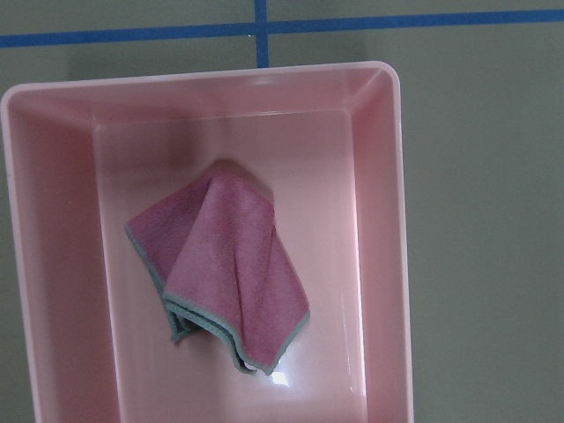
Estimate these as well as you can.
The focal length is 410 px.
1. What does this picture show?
A crumpled pink cloth with grayish edging lies in a pink bin on a gray surface marked with blue lines.
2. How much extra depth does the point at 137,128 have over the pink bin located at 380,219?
Approximately 0.051 metres
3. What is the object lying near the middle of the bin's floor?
It is a crumpled cloth.
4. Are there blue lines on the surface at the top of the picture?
Yes, blue lines run along the surface there.
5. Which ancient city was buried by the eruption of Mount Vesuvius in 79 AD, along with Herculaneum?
Pompeii
